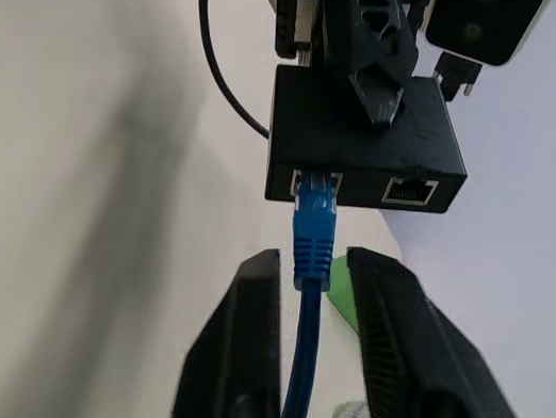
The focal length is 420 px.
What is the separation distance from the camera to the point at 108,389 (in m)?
0.141

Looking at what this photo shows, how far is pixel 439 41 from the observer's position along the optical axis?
0.171 meters

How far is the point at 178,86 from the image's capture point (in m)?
0.275

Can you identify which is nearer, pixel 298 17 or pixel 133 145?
pixel 298 17

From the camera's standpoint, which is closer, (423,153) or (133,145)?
(423,153)

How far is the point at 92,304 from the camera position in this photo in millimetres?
150

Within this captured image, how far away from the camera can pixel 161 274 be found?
19.4 centimetres

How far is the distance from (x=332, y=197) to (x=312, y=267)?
0.022m

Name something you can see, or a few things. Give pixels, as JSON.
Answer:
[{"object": "blue Ethernet cable", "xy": [312, 241]}]

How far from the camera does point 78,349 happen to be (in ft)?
0.450

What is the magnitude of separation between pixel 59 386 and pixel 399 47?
0.474 feet

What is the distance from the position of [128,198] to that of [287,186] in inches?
4.06

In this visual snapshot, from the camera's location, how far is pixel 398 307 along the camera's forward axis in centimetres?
7.1

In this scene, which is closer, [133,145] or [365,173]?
[365,173]

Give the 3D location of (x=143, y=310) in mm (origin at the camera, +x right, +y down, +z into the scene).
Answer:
(-56, 43, 173)

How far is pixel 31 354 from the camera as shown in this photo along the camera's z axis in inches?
4.83

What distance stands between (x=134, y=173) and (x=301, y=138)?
0.386 feet

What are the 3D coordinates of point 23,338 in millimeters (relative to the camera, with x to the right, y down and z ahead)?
(-76, 39, 123)
